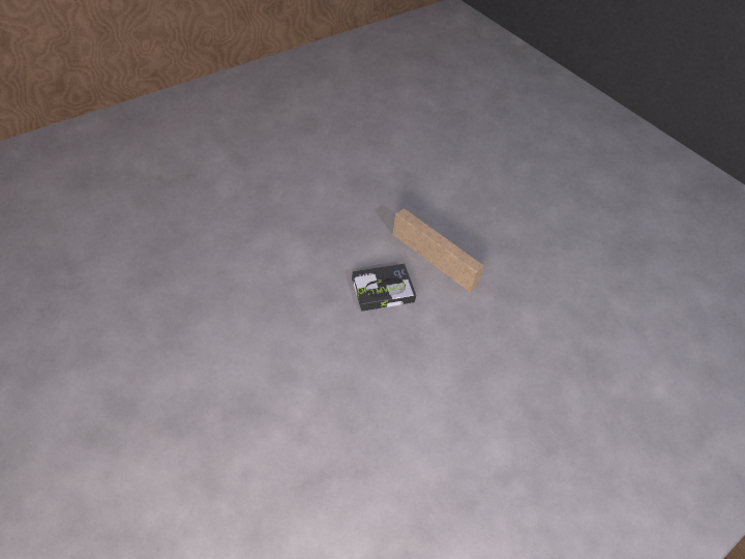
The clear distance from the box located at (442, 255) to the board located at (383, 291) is 1.4 inches.
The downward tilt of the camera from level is 51 degrees.
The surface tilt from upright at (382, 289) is 90 degrees.
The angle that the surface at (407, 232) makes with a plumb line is 0 degrees.
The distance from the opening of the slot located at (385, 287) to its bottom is 0.2 inches.
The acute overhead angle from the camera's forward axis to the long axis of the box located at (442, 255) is 51 degrees.
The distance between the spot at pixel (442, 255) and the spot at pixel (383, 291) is 3.4 inches.
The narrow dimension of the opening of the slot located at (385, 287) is 1.0 inches.
